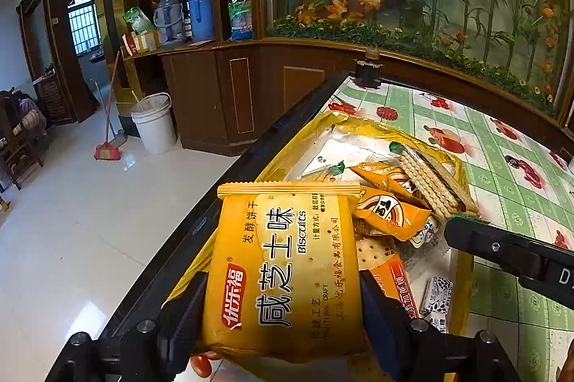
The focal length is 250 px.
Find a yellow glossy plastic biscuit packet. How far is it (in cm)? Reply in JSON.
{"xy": [284, 292], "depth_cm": 9.8}
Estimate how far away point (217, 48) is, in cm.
110.5
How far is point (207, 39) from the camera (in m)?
1.19
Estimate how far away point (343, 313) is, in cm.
9.3
